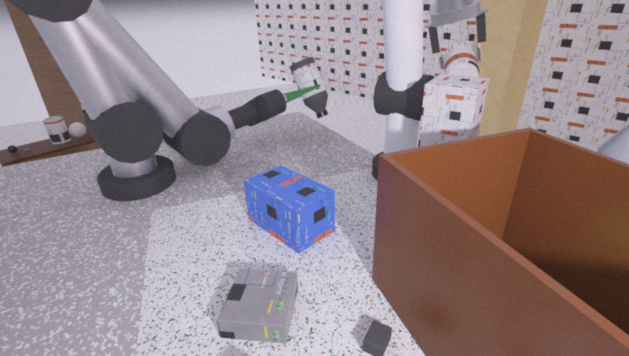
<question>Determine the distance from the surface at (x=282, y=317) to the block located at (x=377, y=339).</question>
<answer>9.6 cm</answer>
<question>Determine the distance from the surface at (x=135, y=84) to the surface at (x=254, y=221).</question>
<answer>30.3 cm</answer>
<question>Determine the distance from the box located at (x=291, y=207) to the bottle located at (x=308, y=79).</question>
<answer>47.4 cm</answer>
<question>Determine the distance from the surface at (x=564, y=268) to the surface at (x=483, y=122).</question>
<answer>208.7 cm</answer>
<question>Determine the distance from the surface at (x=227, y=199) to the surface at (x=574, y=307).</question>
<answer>53.0 cm</answer>
